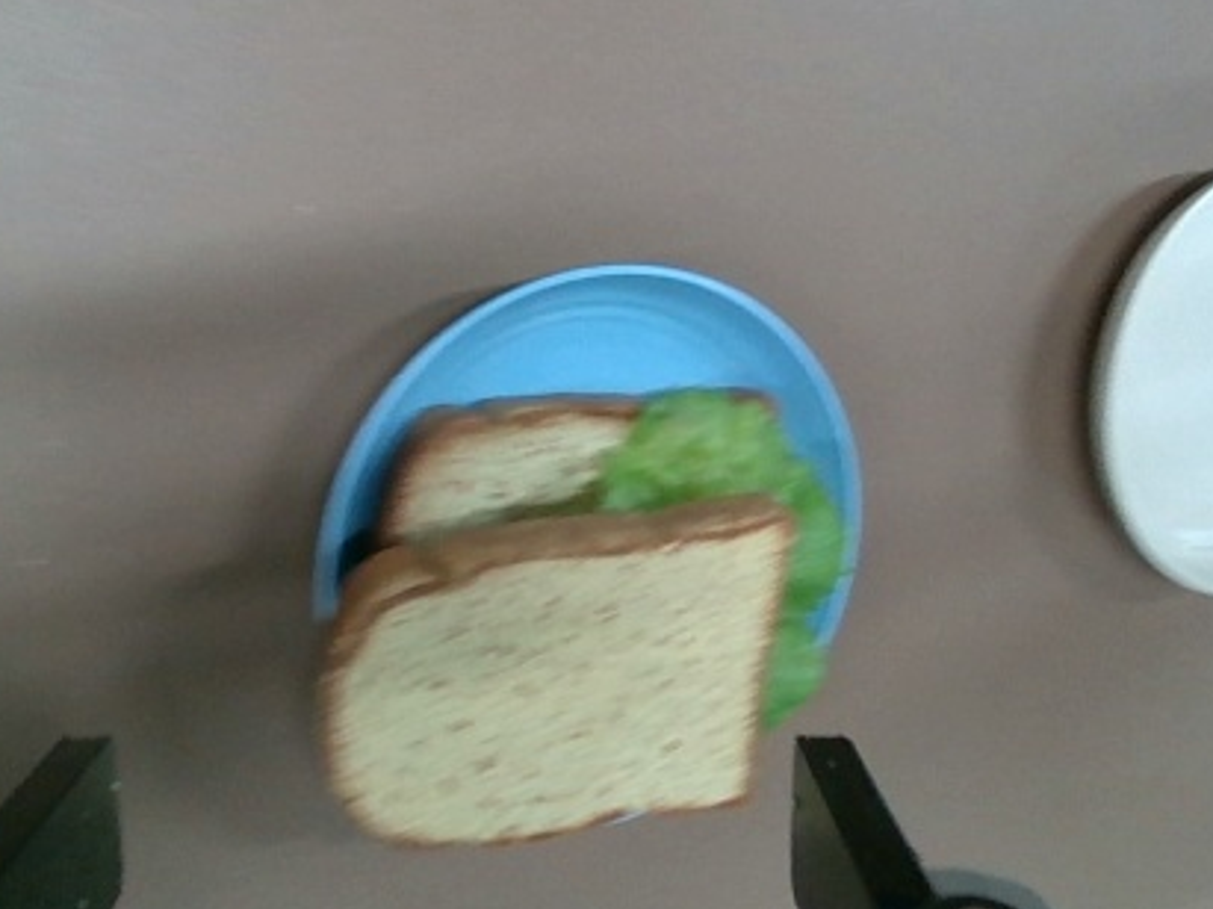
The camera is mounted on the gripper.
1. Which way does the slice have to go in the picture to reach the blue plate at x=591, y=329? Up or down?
up
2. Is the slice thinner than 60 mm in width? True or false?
false
